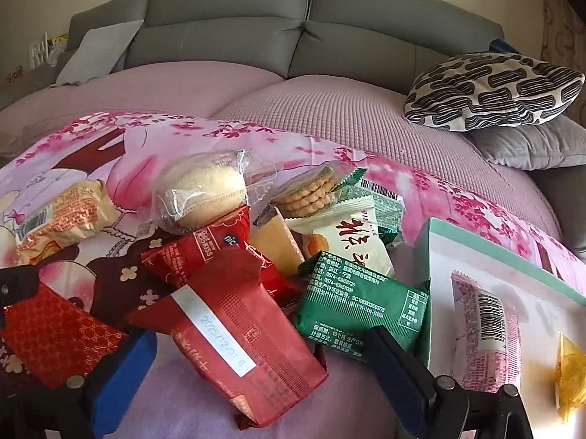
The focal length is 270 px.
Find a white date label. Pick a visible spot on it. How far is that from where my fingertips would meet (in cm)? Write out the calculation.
Where the fingertips would meet: at (260, 323), depth ≈ 12.9 cm
White date label: at (214, 330), depth ≈ 9.2 cm
Forward = object depth − fingertip depth = 9.2 − 12.9 = -3.7 cm
Right of the fingertips ≈ -1.7 cm
Down from the fingertips ≈ -0.7 cm
Straight-line distance = √(forward² + right² + down²) = √((-3.7)² + (-1.7)² + (-0.7)²) = 4.1 cm
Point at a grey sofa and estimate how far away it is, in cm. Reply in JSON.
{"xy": [232, 33], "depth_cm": 71.6}
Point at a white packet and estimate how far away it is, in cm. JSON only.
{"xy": [356, 235], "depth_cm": 15.6}
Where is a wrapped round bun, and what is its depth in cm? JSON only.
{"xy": [201, 192], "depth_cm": 15.1}
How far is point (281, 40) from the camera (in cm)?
69.8
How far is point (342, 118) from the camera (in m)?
0.364
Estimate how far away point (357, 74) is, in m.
0.663
